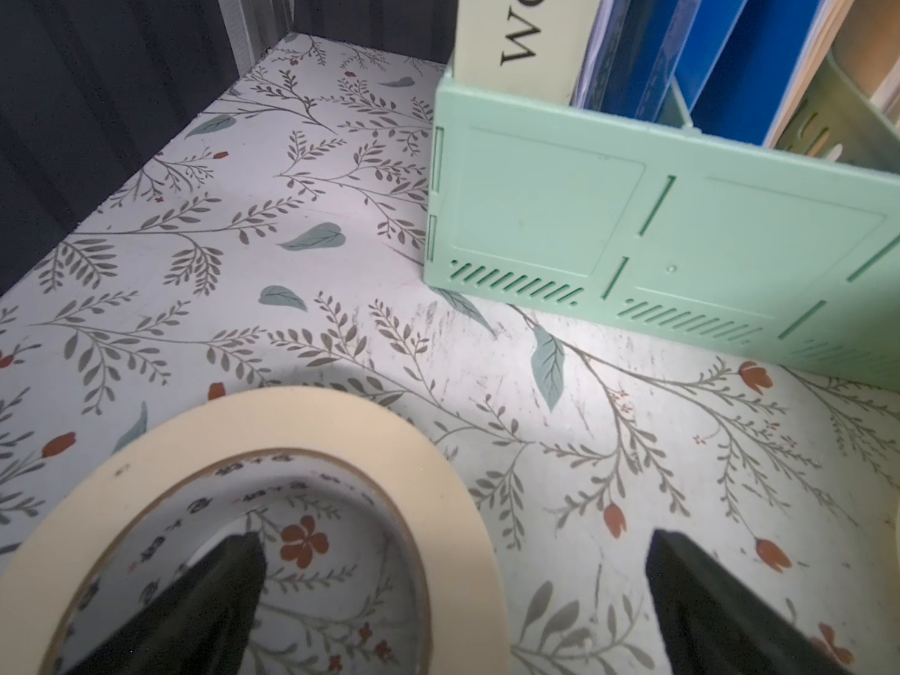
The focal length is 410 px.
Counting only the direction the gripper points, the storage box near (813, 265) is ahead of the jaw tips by 0.08 m.
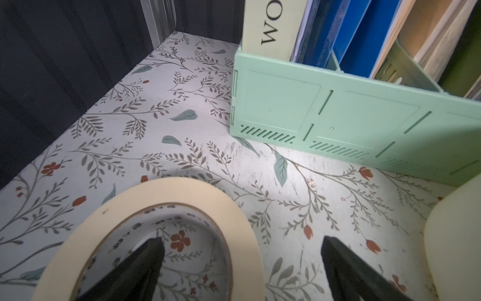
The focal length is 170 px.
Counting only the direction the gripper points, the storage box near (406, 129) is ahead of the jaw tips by 0.08 m.
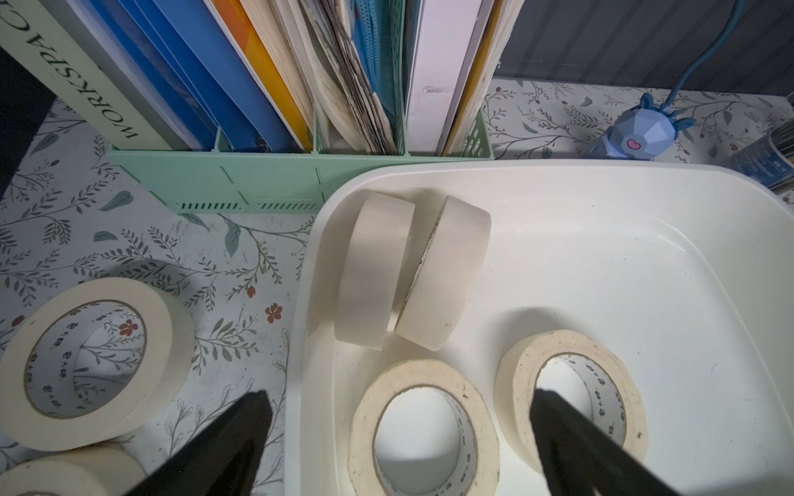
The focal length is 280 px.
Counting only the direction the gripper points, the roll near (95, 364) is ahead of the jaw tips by 0.11 m.
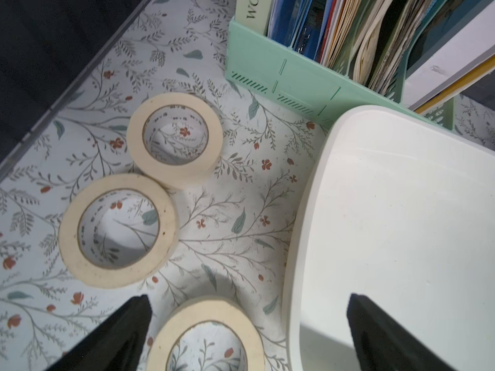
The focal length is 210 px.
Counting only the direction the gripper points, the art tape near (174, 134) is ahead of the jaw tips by 0.24 m.
